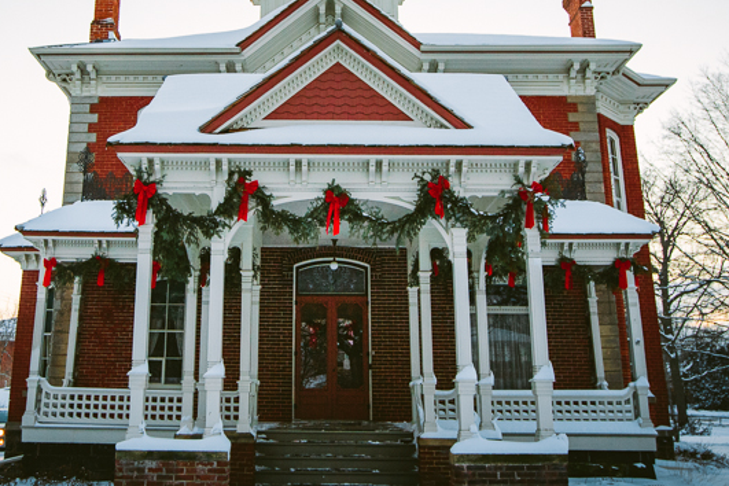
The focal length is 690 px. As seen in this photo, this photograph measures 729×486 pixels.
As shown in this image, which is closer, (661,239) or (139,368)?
(139,368)

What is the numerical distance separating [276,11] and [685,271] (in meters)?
21.6

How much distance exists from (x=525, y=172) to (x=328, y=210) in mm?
2804

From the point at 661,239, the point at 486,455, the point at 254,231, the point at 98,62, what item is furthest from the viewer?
the point at 661,239

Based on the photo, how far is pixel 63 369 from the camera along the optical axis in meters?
13.7

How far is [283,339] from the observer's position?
13.9 metres

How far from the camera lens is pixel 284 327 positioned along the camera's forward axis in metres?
14.0

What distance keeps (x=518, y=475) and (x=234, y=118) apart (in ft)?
19.3

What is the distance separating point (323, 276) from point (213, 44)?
5797mm

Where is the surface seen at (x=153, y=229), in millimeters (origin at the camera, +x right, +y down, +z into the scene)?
(-2946, -187, 9384)

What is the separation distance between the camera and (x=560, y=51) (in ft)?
51.0

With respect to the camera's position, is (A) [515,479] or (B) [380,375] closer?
(A) [515,479]

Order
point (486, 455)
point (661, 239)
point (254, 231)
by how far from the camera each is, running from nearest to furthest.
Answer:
point (486, 455) < point (254, 231) < point (661, 239)

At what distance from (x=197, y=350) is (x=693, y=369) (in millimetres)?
48056

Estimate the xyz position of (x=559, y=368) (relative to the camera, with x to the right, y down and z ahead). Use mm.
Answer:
(3854, 2454, 14803)

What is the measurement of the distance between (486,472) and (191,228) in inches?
195

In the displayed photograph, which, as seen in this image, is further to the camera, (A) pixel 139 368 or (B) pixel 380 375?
(B) pixel 380 375

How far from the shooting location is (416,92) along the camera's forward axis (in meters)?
9.90

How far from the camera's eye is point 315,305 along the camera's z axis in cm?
1424

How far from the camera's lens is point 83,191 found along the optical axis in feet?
47.6

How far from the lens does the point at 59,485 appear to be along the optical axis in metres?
12.0

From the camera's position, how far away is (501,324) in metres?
15.3

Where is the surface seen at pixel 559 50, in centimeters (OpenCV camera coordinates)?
(429, -433, 1551)
